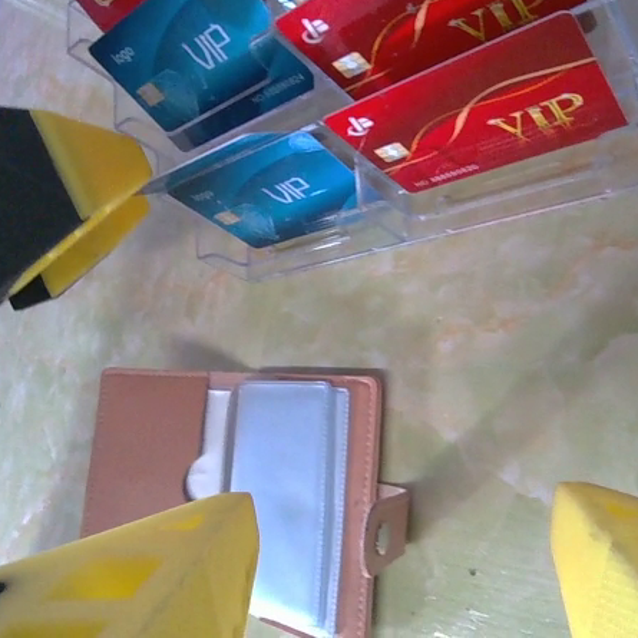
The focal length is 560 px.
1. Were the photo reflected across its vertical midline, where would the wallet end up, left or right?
Right
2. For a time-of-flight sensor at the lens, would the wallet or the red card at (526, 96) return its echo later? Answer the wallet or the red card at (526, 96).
The wallet
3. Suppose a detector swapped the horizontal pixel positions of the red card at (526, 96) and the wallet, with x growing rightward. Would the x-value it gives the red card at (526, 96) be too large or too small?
Too small
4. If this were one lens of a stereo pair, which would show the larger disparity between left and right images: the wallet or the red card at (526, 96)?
The red card
